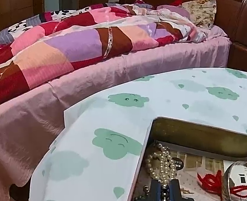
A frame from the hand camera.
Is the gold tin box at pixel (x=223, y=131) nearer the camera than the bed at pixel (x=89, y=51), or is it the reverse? gold tin box
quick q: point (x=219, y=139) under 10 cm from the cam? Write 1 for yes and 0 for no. 0
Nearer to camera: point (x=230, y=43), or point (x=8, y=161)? point (x=8, y=161)
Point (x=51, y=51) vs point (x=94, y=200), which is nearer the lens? point (x=94, y=200)
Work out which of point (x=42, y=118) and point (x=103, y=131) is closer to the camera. point (x=103, y=131)
